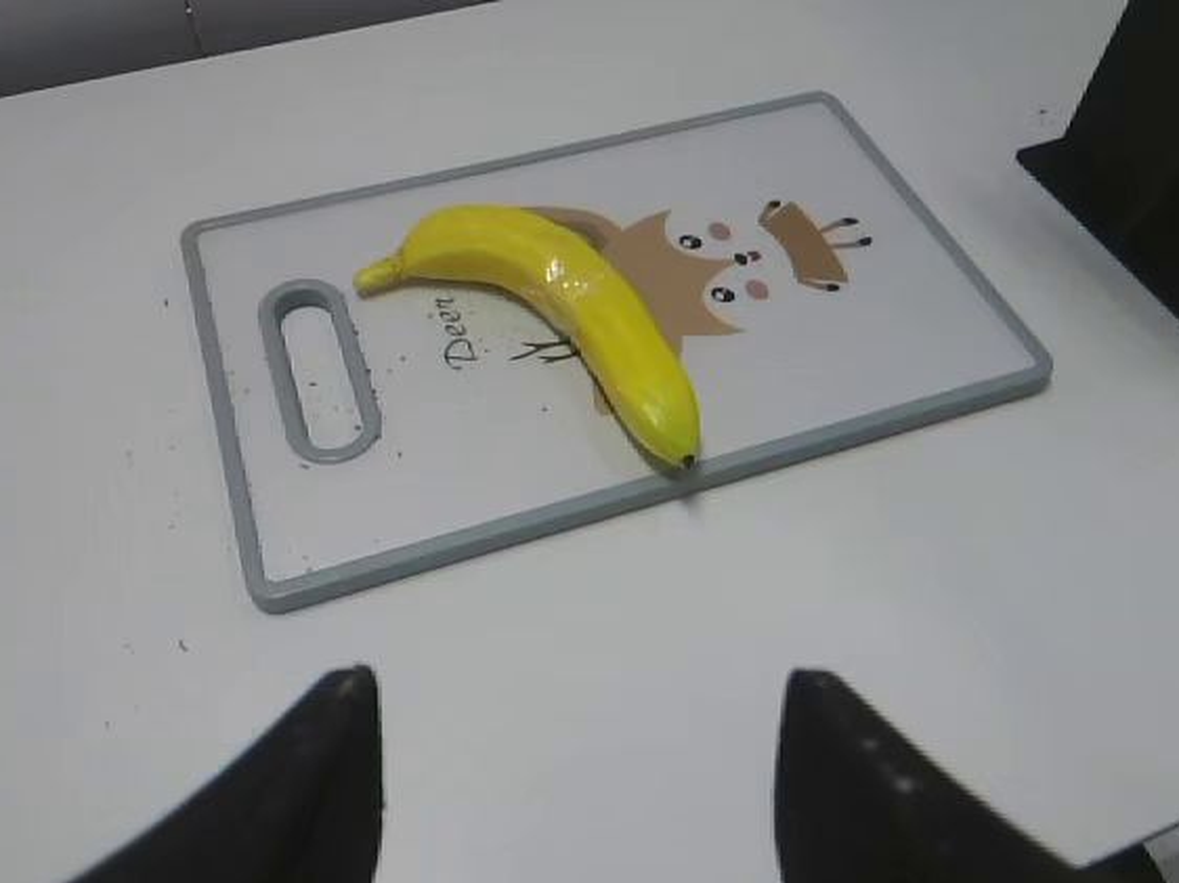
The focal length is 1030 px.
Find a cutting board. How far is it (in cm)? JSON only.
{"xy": [416, 428], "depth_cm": 43.3}
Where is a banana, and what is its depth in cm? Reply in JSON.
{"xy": [515, 250], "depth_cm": 45.5}
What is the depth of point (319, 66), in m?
0.589
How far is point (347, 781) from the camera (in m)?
0.103
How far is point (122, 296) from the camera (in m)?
0.481
